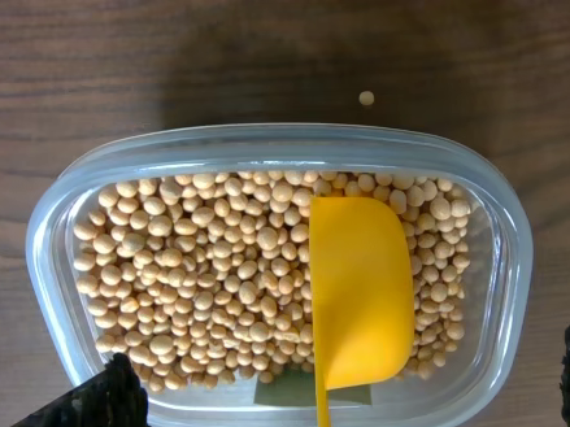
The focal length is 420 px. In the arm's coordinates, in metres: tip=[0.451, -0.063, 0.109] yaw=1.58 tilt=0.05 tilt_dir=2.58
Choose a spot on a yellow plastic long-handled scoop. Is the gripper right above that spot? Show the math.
Yellow plastic long-handled scoop: at (360, 260)
Where the gripper would land: (334, 298)
Offset right in the image ≈ 0.008 m
Offset up in the image ≈ 0.009 m
Image right, in the arm's axes = (cos(yaw), sin(yaw)) = (cos(1.58), sin(1.58)) = (-0.009, 1.000)
Image up, in the arm's axes = (-sin(yaw), cos(yaw)) = (-1.000, -0.009)
Move = offset right · image right + offset up · image up = 0.008 · (-0.009, 1.000) + 0.009 · (-1.000, -0.009) = (-0.009, 0.008) m
New position = tip + move = (0.451, -0.063) + (-0.009, 0.008) = (0.442, -0.055) m
Distance to move = √((-0.009)² + 0.008²) = 0.012 m
Lined up (within 0.02 m)? 0.012 < 0.02, so yes
